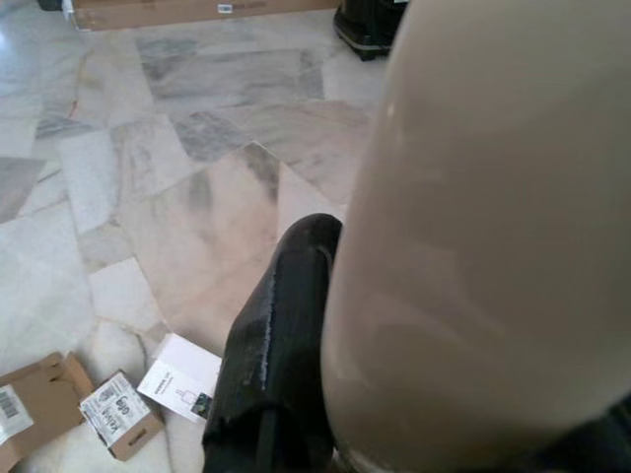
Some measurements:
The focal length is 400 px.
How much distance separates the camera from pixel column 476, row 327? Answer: approx. 60mm
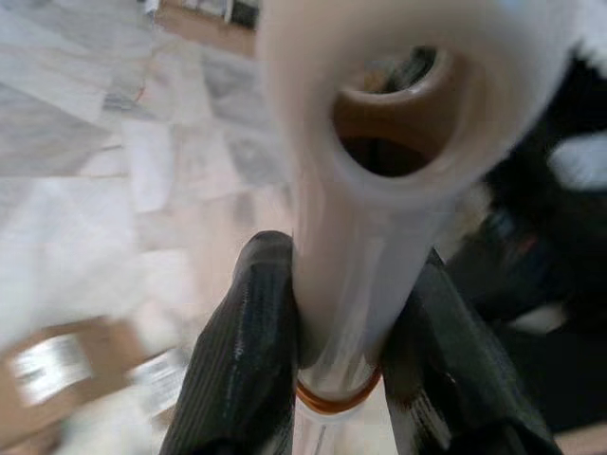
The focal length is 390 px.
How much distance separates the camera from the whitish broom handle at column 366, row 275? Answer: approx. 58mm
